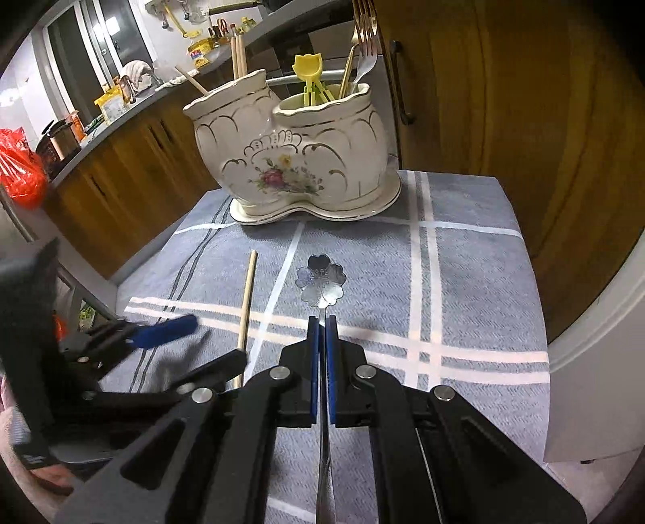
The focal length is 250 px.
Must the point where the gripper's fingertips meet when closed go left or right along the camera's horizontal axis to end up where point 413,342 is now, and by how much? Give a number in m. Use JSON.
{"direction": "right", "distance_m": 0.060}

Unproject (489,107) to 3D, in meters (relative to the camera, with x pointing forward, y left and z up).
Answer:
(0.215, -0.220, 0.202)

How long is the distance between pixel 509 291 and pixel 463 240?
6.1 centimetres

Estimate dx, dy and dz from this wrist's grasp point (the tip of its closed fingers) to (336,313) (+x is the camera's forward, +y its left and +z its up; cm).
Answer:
(4.8, -1.1, 0.1)

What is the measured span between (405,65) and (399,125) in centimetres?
12.2

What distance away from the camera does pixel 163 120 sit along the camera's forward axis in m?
0.882

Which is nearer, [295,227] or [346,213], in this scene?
[346,213]

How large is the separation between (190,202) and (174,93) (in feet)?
2.048

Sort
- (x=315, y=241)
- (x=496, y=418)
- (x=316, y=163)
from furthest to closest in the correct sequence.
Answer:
(x=315, y=241) > (x=316, y=163) > (x=496, y=418)

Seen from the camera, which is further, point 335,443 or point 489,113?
point 489,113

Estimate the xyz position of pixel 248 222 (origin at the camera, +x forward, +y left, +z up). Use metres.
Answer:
(0.240, 0.071, 0.042)

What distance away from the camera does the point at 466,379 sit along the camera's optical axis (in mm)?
121

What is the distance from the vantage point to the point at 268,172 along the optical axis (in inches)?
7.78

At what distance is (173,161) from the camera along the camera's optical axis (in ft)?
3.403

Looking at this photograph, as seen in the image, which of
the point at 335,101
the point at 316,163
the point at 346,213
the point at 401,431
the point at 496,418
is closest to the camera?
the point at 401,431

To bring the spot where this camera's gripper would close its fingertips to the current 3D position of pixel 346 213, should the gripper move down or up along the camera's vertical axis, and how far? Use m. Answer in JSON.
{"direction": "up", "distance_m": 0.081}

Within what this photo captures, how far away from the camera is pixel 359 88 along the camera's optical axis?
0.166m

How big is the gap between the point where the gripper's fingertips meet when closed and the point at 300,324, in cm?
5.2

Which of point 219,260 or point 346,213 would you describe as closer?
point 346,213

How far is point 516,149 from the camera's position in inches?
8.65

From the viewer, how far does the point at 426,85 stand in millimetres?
273

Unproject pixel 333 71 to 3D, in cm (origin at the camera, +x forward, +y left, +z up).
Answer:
(34.9, -2.5, 35.1)

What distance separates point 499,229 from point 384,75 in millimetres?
323

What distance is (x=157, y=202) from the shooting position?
110.2cm

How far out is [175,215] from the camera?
121.1 centimetres

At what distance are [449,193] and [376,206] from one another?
92 mm

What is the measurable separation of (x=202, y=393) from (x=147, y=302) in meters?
0.240
